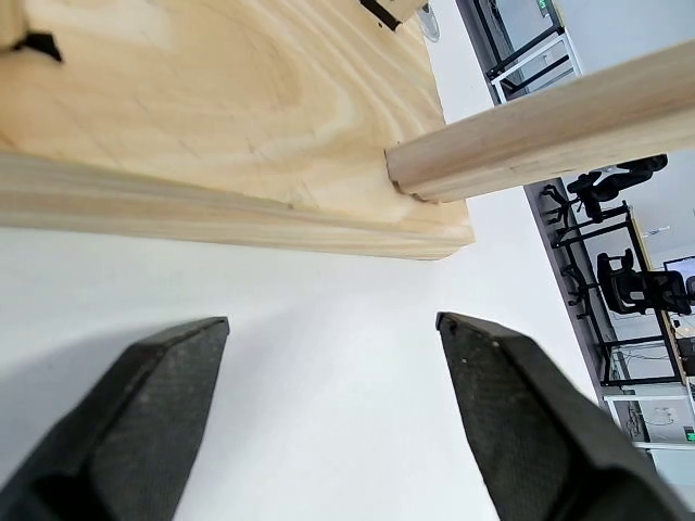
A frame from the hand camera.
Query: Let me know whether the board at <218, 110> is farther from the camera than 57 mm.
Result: Yes
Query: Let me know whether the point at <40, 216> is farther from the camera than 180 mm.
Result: No
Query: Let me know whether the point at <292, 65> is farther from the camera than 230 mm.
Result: No
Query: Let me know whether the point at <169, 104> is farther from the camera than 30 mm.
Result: Yes
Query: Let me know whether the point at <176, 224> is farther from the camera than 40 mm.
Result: Yes
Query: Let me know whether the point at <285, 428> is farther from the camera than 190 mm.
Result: No
